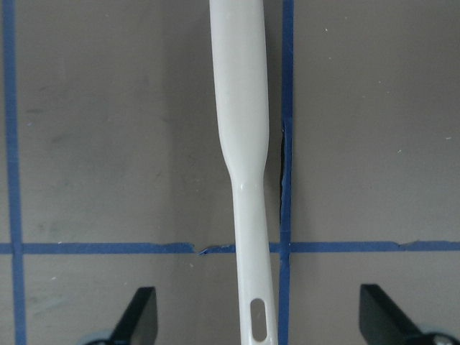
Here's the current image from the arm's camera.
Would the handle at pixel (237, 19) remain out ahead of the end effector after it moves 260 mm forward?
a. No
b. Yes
a
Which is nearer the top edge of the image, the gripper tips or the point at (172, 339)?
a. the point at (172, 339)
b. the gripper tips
b
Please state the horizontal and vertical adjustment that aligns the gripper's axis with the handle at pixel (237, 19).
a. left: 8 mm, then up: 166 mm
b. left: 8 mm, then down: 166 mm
a
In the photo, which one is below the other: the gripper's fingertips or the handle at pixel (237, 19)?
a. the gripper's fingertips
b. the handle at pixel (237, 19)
a
